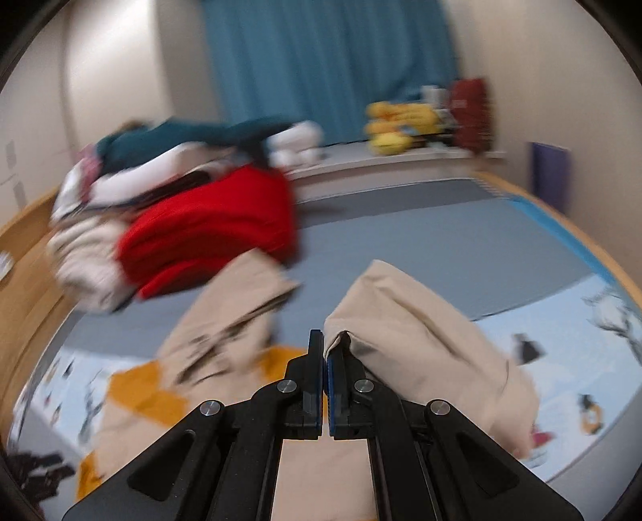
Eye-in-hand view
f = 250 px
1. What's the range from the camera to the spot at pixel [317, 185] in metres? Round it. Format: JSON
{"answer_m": 0.99}
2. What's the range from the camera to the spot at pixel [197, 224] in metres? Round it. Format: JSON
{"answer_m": 0.51}
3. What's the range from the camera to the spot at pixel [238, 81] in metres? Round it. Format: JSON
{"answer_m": 1.21}
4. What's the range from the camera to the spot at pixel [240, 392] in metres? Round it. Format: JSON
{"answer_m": 0.33}
